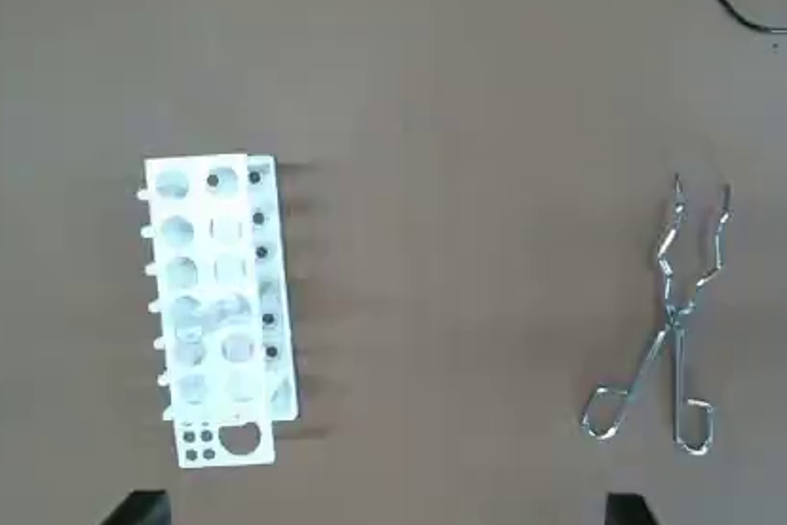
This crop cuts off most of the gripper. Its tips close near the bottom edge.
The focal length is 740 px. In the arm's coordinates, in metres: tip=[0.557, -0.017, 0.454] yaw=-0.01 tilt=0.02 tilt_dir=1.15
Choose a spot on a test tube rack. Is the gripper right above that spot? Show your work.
Test tube rack: pixel (213, 309)
Spot straight below the gripper: (427, 265)
Error right in the image ≈ -0.148 m
Error up in the image ≈ -0.020 m
Image right, in the arm's axes = (cos(yaw), sin(yaw)) = (cos(-0.01), sin(-0.01)) = (1.000, -0.010)
Image up, in the arm's axes = (-sin(yaw), cos(yaw)) = (0.010, 1.000)
Move = error right × image right + error up × image up = -0.148 × (1.000, -0.010) + (-0.020) × (0.010, 1.000) = (-0.148, -0.019) m
Target = tip + move = (0.557, -0.017) + (-0.148, -0.019) = (0.409, -0.036) m
Length of the move = √((-0.148)² + (-0.019)²) = 0.149 m
Lined up (within 0.02 m)? 0.149 ≥ 0.02, so no
